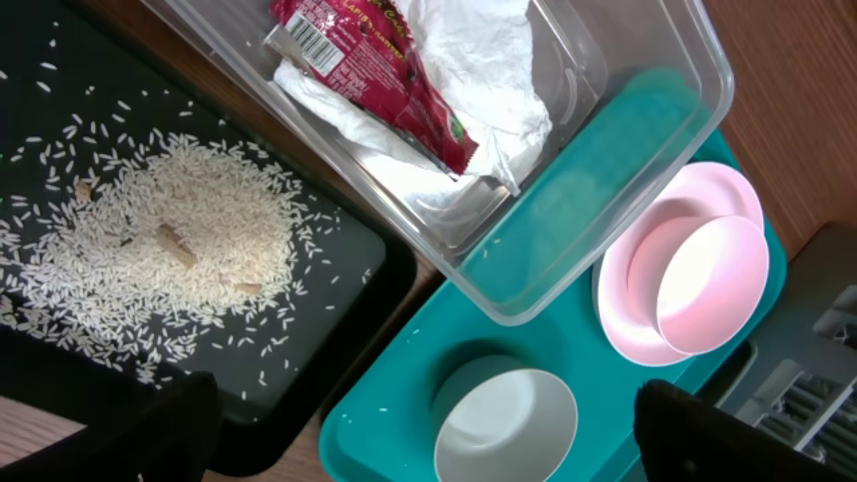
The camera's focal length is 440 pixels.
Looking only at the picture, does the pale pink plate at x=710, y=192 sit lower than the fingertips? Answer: Nope.
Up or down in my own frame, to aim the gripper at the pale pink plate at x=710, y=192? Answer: To aim directly at the pale pink plate at x=710, y=192, the end effector must shift, in its own frame, down.
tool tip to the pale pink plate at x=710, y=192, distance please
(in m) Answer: That's about 0.379 m.
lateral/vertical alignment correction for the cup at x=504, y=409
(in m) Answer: Jog 0.063 m to the right and 0.218 m down.
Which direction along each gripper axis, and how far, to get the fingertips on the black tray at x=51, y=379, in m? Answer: Measured from the fingertips in the tool frame, the black tray at x=51, y=379 lies 0.224 m to the left, 0.113 m down and 0.122 m forward.
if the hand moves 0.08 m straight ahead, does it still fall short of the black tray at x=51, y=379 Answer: yep
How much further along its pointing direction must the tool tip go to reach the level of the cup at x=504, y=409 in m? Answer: 0.199 m or so.
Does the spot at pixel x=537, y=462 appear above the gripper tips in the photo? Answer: Nope.
